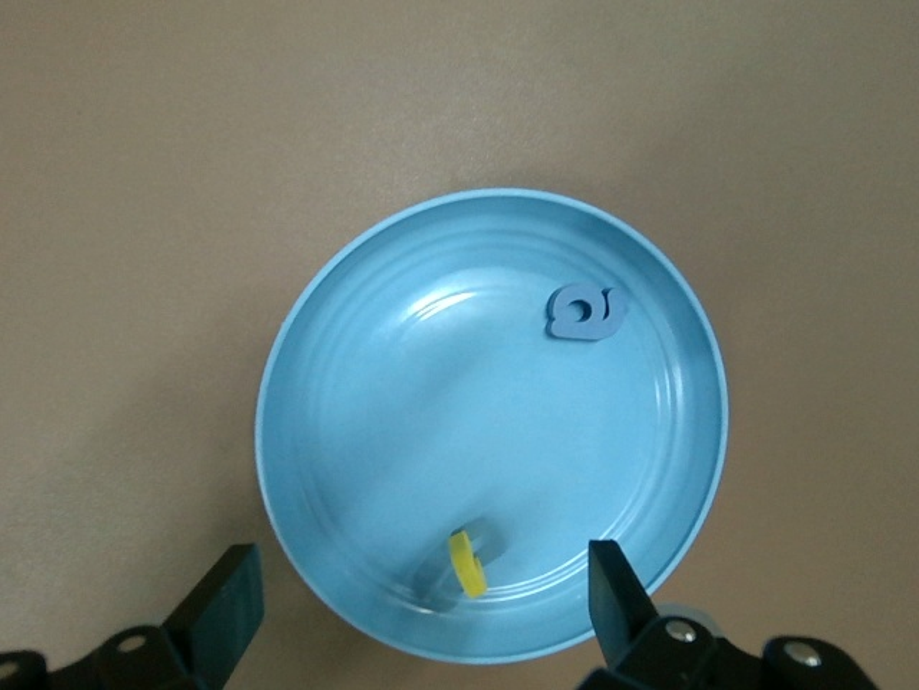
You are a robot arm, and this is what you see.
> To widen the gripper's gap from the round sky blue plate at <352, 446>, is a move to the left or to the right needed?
right
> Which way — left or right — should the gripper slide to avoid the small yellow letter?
left
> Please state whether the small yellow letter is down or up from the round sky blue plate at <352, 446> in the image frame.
down
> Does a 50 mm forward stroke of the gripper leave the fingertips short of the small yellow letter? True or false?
true
